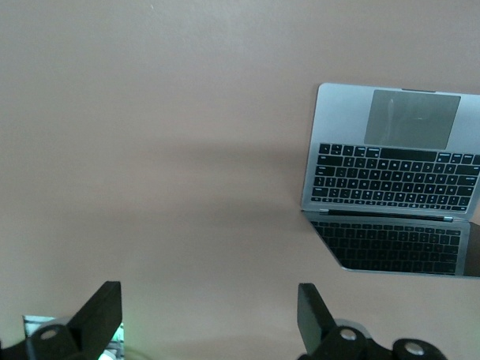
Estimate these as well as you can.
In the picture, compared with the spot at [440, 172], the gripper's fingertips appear lower.
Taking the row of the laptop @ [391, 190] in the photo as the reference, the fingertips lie below it.
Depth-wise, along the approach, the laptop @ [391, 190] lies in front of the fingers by 34.7 centimeters.
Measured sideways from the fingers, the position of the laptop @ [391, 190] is 28.0 centimeters right.
